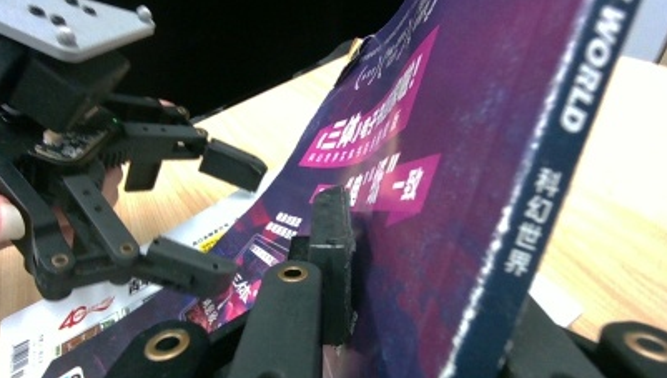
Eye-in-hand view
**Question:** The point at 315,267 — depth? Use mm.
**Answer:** Close to 74 millimeters.

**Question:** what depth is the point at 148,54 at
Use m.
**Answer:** That's 1.124 meters.

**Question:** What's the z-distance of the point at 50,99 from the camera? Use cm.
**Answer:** Depth: 14.2 centimeters.

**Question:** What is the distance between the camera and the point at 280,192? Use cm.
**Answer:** About 20.0 centimeters.

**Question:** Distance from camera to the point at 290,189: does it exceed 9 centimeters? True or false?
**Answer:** True.

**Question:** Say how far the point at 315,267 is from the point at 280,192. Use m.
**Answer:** approx 0.130 meters

